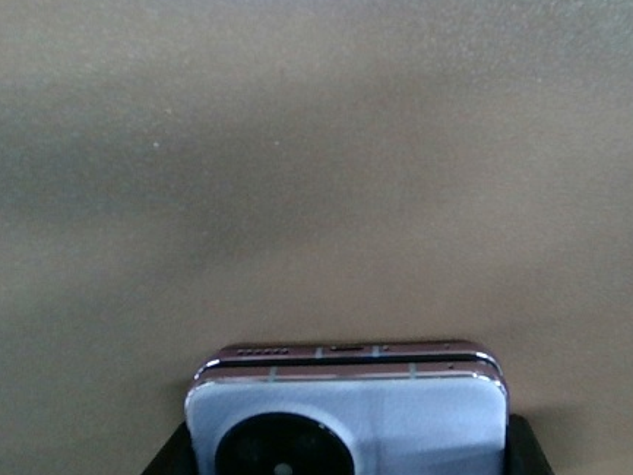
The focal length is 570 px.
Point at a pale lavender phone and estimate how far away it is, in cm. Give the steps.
Position in the image: (345, 452)
Edges: (198, 458), (503, 458)
Size in the image = 503 − 198 = 305 px
Real size ≈ 7.3 cm
Distance = focal length × real size ÷ size in the image = 570 × 7.3 ÷ 305 = 13.6 cm
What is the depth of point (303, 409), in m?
0.130
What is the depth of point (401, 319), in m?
0.138
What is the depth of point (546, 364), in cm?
14.2
